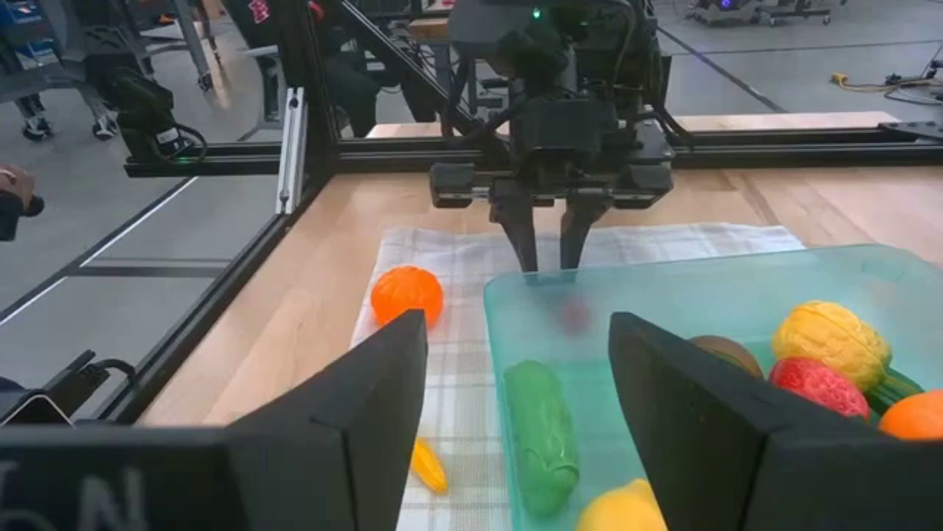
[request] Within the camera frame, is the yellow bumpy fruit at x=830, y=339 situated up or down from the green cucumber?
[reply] Up
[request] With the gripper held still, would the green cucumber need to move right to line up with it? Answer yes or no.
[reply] No
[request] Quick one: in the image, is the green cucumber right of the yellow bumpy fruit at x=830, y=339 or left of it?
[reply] Left
